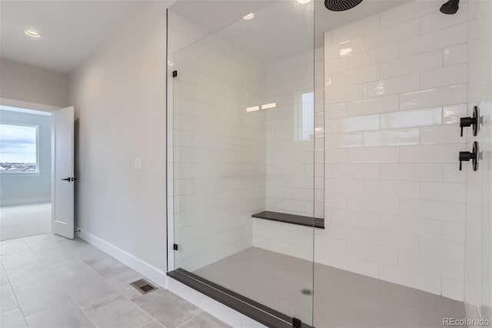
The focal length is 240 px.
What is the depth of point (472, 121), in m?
1.253
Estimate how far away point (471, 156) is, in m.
1.302
